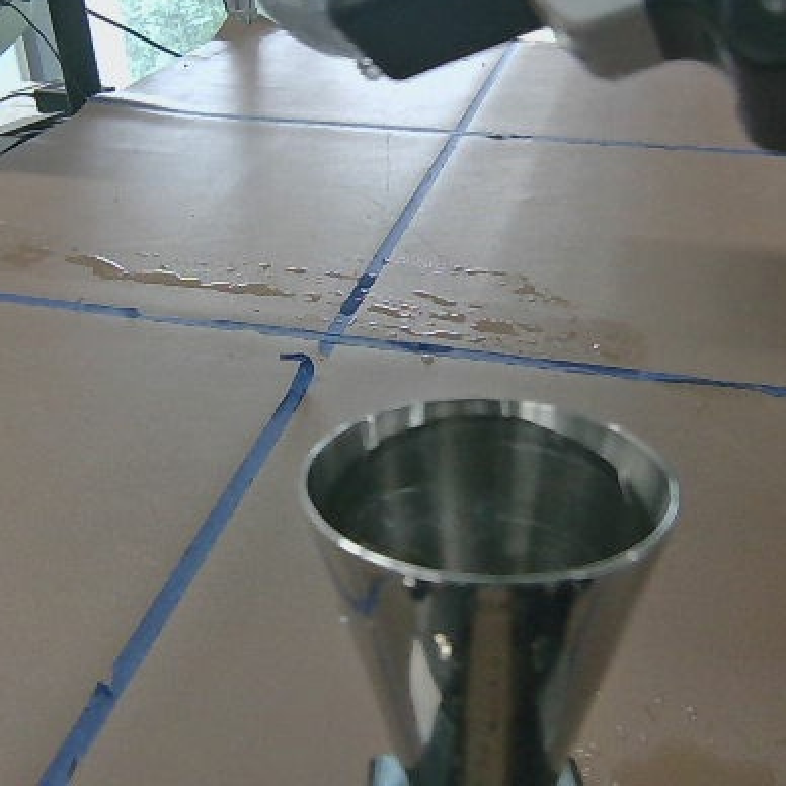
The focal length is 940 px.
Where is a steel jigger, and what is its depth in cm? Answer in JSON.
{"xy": [493, 531], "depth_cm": 13.9}
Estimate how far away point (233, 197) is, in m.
0.78
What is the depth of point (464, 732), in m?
0.12
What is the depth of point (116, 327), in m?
0.59
